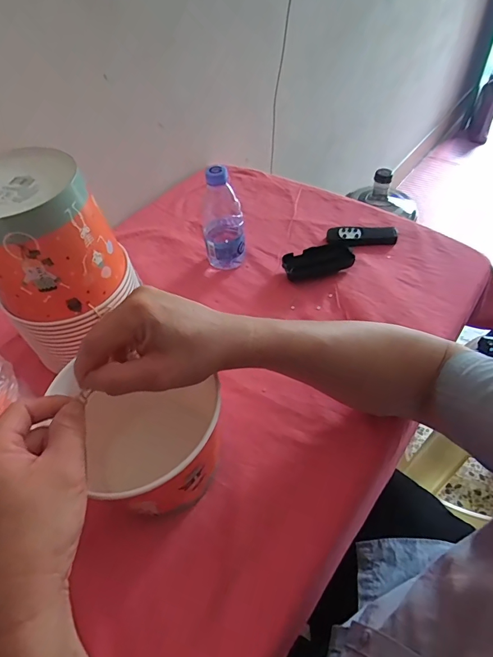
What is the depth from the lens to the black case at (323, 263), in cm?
65.4
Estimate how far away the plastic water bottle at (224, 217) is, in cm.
62.7
